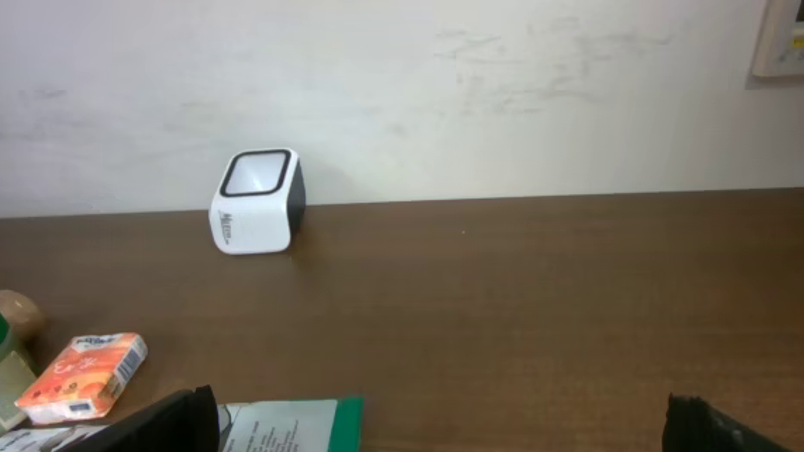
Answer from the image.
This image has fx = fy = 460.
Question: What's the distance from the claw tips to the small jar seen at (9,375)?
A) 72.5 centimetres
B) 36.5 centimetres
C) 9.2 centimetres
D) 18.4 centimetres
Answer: B) 36.5 centimetres

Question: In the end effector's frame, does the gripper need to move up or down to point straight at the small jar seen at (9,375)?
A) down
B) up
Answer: A) down

